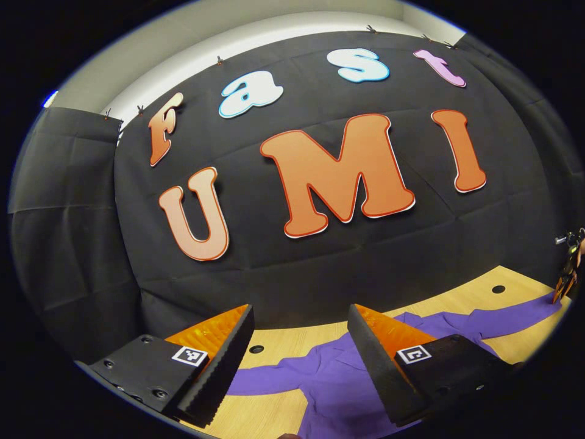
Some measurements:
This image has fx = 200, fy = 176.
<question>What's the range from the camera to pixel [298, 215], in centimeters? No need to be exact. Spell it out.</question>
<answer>fifty-four centimetres</answer>
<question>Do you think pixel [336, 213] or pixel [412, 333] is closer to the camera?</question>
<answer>pixel [412, 333]</answer>
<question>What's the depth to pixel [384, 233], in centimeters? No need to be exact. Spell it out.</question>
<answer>forty-nine centimetres</answer>
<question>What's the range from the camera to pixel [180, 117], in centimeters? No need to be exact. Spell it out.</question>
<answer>sixty-one centimetres</answer>
